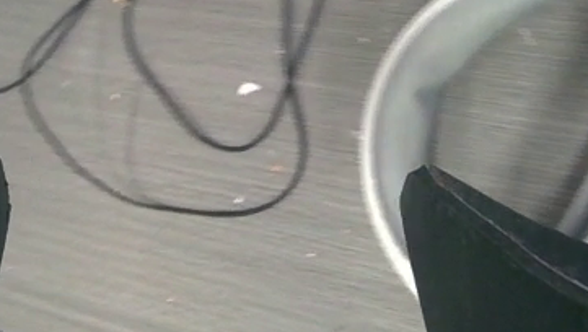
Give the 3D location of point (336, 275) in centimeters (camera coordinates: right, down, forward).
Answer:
(2.2, 5.9, 39.5)

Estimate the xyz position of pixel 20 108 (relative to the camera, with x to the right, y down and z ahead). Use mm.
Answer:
(-172, -36, 427)

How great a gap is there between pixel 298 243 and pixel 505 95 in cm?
13.4

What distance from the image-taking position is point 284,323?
40.9cm

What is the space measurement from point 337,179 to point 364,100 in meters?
0.045

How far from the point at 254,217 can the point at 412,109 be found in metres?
0.117

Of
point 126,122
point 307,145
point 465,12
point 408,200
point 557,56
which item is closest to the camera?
point 408,200

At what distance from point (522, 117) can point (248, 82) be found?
0.460 ft

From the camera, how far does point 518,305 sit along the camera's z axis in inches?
3.90

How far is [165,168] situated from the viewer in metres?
0.409

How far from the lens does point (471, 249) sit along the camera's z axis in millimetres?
115

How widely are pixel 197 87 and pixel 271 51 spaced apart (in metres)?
0.048

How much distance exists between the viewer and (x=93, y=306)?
1.445 feet

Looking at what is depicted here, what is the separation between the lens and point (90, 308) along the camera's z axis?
44.2 cm

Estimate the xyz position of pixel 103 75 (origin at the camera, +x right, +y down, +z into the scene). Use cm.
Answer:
(-11.3, -5.4, 40.7)

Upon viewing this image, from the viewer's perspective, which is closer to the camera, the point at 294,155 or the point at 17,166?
the point at 294,155

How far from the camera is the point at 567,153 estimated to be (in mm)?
351

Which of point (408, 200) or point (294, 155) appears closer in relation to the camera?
point (408, 200)

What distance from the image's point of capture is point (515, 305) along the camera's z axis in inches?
3.93

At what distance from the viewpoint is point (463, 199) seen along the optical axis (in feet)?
0.398

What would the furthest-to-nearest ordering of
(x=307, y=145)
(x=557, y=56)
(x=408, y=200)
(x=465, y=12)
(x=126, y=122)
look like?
(x=126, y=122) > (x=307, y=145) > (x=557, y=56) > (x=465, y=12) > (x=408, y=200)

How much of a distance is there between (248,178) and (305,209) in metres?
0.036

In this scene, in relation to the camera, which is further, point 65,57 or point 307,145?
point 65,57
